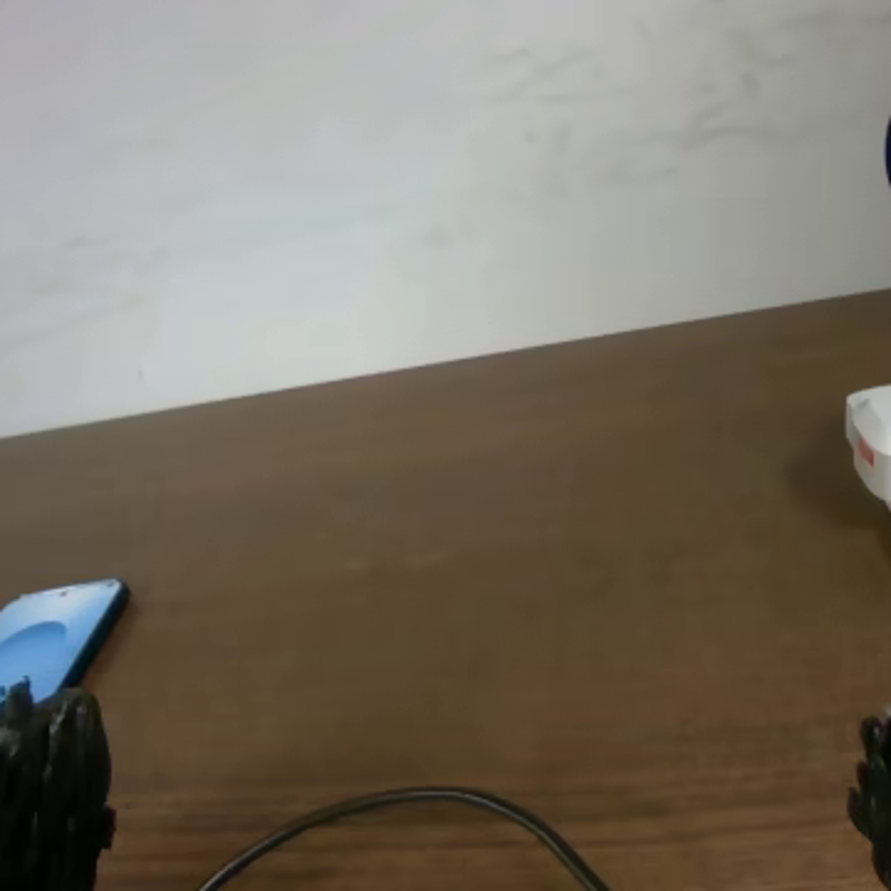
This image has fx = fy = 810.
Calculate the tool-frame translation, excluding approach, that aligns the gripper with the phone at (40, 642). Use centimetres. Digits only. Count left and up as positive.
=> 23.5, -19.0
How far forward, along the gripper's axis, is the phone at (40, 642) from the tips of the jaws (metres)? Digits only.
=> 0.254
